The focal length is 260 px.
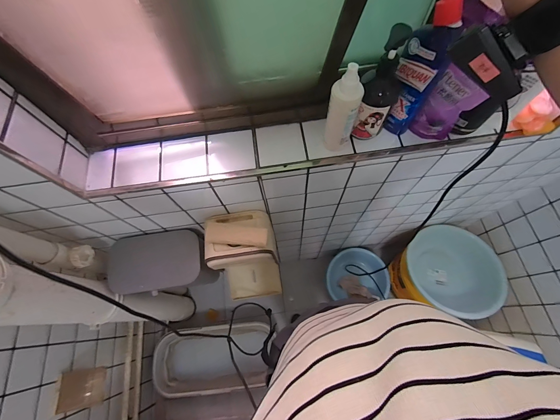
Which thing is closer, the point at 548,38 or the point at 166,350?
the point at 548,38

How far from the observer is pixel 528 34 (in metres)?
0.201

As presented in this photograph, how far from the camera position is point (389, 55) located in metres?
0.398

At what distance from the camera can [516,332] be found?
0.975 meters

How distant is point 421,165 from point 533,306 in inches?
27.62

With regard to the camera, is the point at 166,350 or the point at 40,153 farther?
the point at 166,350

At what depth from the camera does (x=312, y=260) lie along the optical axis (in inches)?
53.39

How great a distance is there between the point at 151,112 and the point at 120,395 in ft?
3.306

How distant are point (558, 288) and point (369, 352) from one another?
1.017m

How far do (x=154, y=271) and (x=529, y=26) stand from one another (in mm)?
903

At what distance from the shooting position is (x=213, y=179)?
21.12 inches

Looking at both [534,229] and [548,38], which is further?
[534,229]

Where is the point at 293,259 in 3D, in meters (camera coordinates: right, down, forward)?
(0.068, 0.254, 1.365)

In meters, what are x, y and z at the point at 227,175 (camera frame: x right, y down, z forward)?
(-0.108, -0.070, 0.539)

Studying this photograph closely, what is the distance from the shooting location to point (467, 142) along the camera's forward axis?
22.03 inches

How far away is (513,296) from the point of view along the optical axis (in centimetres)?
97.3

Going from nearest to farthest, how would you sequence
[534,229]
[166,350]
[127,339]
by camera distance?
[534,229], [127,339], [166,350]

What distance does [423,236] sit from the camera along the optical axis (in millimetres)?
1069

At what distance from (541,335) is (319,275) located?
827mm

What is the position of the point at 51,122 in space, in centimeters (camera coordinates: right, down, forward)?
(-41.2, -15.8, 47.4)

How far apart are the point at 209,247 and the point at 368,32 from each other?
576 millimetres

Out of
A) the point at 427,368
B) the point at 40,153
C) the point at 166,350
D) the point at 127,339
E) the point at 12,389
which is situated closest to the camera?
the point at 427,368

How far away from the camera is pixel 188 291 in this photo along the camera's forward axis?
1.350m
